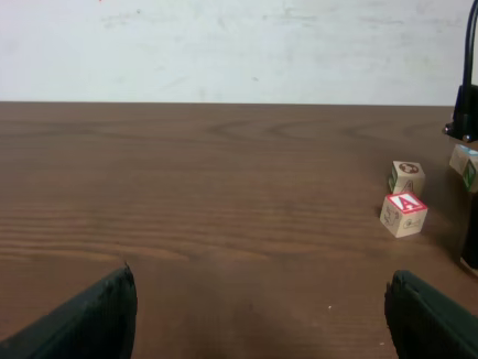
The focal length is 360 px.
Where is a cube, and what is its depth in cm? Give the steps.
Pixel: (403, 216)
Opposite edges: (386, 197), (419, 230)
Size in pixels = √((419 - 386)² + (230 - 197)²) = 47 px
Real size ≈ 4.6 cm
Depth = focal length × real size / size in pixels = 360 × 4.6 / 47 = 35.2 cm
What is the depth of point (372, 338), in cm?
25.6
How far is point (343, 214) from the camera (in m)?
0.370
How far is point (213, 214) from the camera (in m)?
0.364
